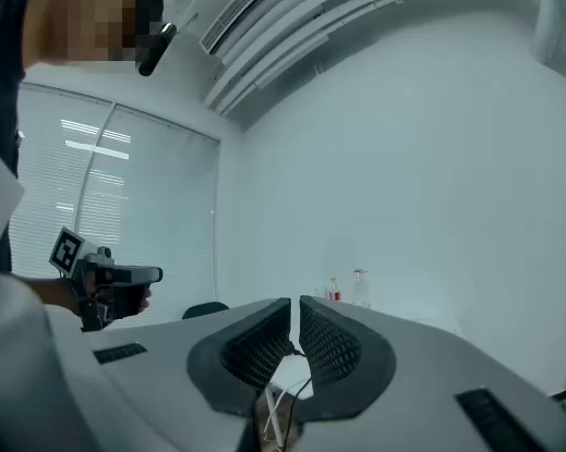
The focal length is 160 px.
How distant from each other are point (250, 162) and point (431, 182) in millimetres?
1564

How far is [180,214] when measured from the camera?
131.0 cm

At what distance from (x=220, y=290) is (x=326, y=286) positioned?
97.4cm

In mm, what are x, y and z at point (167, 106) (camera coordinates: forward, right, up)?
(1209, -1156, 1138)

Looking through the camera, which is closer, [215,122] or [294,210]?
[294,210]

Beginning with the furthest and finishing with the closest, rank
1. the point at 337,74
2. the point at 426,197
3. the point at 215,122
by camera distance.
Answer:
1. the point at 215,122
2. the point at 337,74
3. the point at 426,197

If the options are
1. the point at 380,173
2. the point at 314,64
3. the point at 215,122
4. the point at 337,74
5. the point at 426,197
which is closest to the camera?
the point at 426,197

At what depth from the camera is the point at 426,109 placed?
22.72 inches

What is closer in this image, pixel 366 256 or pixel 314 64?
pixel 366 256

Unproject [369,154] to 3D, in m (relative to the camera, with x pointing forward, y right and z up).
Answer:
(0.821, 0.494, 0.416)

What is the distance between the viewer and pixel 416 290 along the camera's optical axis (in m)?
0.619

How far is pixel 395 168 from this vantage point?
718 millimetres

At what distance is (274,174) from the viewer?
1.368m

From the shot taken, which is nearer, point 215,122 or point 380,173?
point 380,173

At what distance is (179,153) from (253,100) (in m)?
1.187

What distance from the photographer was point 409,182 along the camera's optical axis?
66.7 centimetres

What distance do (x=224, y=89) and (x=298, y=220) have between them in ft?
5.263

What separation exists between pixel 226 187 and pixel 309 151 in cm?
92.2

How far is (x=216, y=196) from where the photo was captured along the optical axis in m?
1.531

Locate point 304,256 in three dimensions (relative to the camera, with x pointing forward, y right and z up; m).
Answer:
(1.083, 0.144, -0.205)

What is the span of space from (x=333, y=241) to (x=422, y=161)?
0.660m

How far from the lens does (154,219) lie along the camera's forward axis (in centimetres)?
115.5

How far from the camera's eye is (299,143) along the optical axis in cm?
120.0
